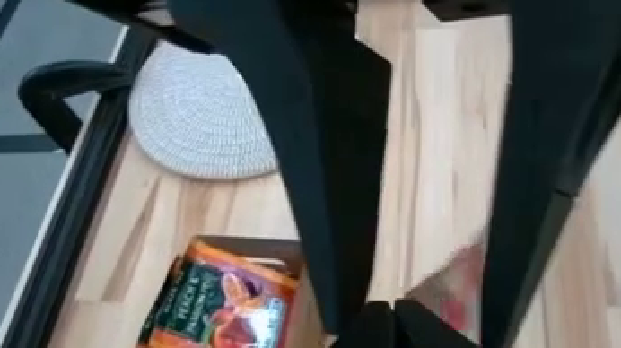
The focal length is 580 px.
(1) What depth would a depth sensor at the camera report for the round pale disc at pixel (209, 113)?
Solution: 18.7 in
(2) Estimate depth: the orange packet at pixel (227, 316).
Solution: 12.3 in
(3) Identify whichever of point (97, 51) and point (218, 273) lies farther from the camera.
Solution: point (97, 51)
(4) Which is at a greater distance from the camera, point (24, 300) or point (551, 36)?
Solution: point (24, 300)
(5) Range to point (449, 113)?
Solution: 16.6 in
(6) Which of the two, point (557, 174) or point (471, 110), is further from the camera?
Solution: point (471, 110)
